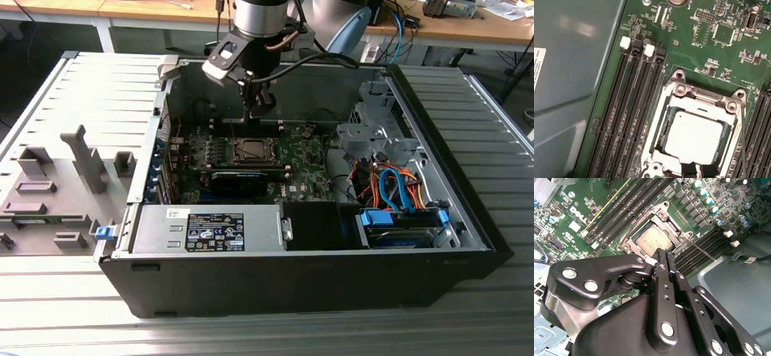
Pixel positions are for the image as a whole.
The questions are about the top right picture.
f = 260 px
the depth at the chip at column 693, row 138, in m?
0.222
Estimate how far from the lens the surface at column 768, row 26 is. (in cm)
21.3
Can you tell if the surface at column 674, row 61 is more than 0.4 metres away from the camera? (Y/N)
N
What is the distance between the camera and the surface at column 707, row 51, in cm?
22.2
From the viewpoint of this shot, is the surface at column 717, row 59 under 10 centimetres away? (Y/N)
N
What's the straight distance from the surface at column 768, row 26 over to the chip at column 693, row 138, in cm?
11.5
